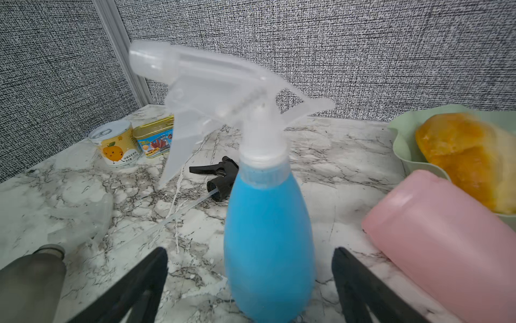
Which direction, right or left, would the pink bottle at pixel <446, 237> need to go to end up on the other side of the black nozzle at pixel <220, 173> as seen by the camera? Left.
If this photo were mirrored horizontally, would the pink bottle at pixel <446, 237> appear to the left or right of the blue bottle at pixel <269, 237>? Left.
